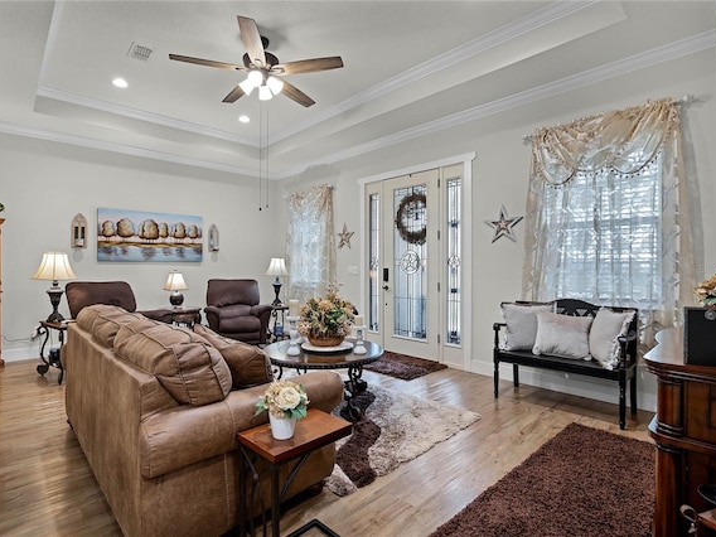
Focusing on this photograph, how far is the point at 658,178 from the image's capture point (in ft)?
11.3

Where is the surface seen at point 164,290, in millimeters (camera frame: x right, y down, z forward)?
(-3046, 345, 6061)

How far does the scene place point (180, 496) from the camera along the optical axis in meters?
1.56

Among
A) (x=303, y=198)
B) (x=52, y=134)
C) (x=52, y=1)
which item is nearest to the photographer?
(x=52, y=1)

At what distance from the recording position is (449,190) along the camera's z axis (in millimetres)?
4983

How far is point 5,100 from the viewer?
4104 millimetres

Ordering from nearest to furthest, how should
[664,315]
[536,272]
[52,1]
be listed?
[52,1] → [664,315] → [536,272]

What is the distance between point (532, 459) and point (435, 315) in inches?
102

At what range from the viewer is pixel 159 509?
4.94 ft

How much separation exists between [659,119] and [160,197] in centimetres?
626

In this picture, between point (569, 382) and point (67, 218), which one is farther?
point (67, 218)

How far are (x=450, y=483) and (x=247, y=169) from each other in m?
6.23

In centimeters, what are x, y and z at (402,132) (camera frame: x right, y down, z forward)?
(59, -182, 532)

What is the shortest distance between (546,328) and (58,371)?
209 inches

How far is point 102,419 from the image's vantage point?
6.40 feet

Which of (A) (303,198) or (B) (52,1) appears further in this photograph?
(A) (303,198)

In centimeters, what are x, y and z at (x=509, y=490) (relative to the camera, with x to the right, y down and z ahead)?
(83, 122, 221)

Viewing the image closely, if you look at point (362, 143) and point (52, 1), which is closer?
point (52, 1)

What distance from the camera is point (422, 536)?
1.84 m

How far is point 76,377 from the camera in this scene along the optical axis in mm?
2569

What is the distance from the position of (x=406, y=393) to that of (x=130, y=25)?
4.05 m

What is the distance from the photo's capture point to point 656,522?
130cm

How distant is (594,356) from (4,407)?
198 inches
